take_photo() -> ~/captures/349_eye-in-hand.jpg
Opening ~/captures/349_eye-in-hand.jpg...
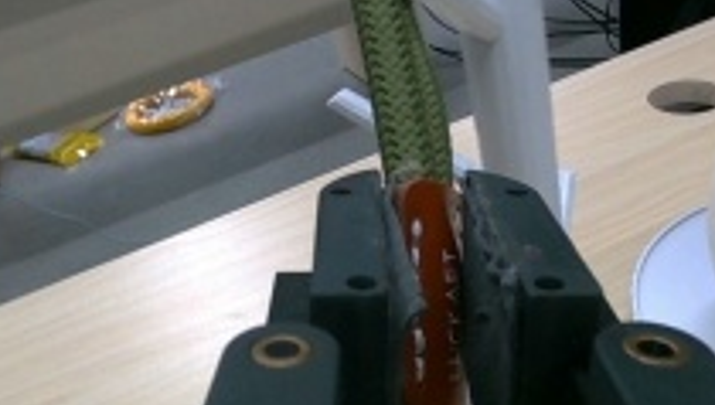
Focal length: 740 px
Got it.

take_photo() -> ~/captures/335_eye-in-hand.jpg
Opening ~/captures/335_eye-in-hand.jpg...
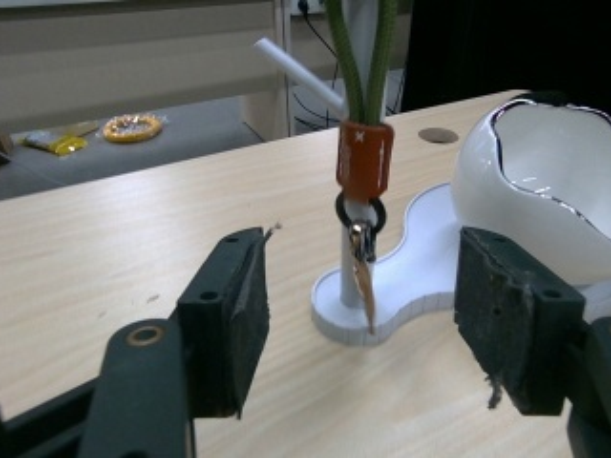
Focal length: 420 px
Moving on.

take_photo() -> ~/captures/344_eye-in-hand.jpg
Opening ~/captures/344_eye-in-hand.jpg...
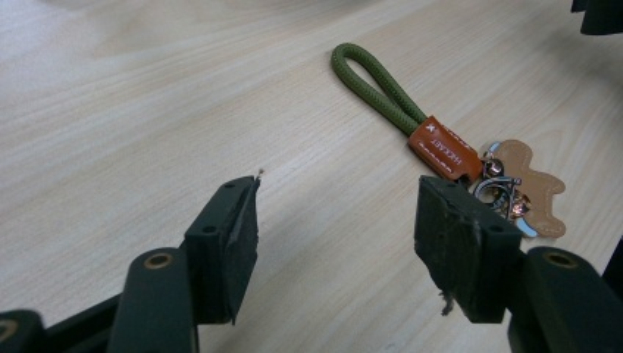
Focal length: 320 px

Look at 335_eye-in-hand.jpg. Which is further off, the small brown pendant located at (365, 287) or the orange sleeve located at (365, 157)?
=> the small brown pendant
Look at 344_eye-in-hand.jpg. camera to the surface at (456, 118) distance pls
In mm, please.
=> 198 millimeters
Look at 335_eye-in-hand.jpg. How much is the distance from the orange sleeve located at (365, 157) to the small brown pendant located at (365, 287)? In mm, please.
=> 74 millimeters
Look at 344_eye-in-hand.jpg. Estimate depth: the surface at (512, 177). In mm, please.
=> 171 millimeters
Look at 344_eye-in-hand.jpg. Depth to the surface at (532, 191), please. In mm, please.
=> 175 millimeters
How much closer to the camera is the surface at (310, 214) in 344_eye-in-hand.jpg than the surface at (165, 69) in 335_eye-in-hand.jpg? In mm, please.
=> 1413 millimeters
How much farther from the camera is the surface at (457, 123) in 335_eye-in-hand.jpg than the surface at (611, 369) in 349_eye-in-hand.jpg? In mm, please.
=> 484 millimeters
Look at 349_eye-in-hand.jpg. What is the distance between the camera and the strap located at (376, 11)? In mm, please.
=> 119 millimeters
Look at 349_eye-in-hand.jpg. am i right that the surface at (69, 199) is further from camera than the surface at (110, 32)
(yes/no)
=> yes
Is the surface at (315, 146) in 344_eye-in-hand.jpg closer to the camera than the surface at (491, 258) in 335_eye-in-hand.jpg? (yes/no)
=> no
